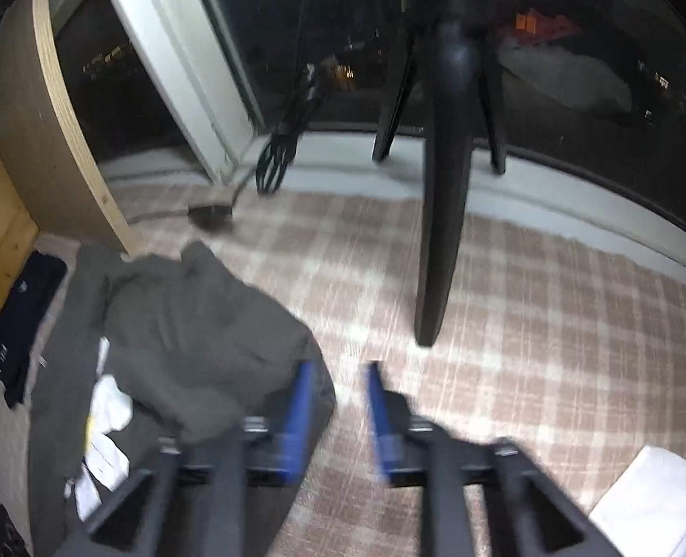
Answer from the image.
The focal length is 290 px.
The surface at (254, 393) is at a depth of 6.3 in.
In this image, the depth of the surface at (94, 220) is roughly 9.3 in.
The camera depth at the surface at (284, 68) is 8.3 in.
In this photo, of the surface at (253, 83) and the surface at (521, 428), the one closer to the camera is the surface at (521, 428).
In the comparison between the surface at (299, 198) and the surface at (384, 307), the closer to the camera is the surface at (384, 307).
The segment joining the surface at (254, 393) and the surface at (299, 198) has a length of 6.7 in.
A string stretched from the surface at (284, 68) to the surface at (384, 307) would measure 8.9 in.
